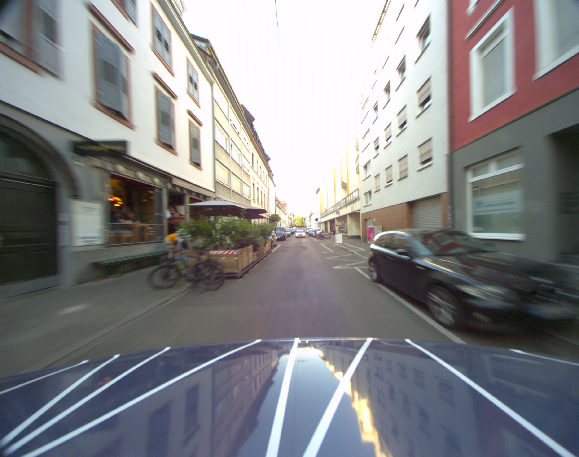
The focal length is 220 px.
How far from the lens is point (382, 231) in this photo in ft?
49.8

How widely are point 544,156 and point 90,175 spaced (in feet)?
37.7

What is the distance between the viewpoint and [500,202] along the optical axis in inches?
246

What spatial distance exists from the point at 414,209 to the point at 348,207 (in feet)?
45.5

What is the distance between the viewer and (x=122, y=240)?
7108 millimetres

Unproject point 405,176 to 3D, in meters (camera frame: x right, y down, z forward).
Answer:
(6.52, -2.87, 11.75)

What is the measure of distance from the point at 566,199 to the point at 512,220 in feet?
5.20

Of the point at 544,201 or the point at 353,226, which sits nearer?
the point at 544,201

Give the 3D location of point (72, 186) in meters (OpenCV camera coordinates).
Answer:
(-5.38, -1.03, 5.59)

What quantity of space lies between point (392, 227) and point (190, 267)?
12153 millimetres

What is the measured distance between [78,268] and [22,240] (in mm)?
1149

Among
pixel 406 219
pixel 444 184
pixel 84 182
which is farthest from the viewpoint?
pixel 406 219

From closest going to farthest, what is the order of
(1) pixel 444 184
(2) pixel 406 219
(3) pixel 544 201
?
(3) pixel 544 201 < (1) pixel 444 184 < (2) pixel 406 219

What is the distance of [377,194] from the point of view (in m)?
16.0

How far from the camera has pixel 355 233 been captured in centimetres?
2594

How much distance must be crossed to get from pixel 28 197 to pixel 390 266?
8.18 metres

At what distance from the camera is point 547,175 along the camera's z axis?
4.78 m

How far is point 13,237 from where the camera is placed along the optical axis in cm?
472

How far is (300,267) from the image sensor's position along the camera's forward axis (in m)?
9.00

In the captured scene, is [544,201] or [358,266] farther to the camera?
[358,266]

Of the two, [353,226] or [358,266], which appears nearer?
[358,266]

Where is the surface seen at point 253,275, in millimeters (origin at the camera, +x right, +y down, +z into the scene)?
(-1273, 1716, 7812)

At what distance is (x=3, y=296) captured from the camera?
4544 millimetres
